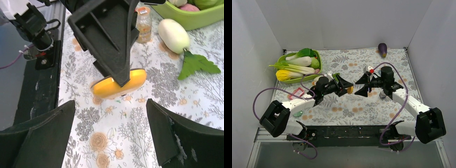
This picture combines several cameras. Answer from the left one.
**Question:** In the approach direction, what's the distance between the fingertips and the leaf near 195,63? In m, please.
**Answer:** Approximately 0.173 metres.

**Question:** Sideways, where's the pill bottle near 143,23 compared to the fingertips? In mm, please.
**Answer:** 87 millimetres to the right.

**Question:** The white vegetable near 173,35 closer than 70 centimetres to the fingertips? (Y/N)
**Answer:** Y.

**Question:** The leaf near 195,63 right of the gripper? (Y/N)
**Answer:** Y.

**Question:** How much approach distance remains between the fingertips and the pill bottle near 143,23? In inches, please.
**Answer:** Approximately 11.4 inches.

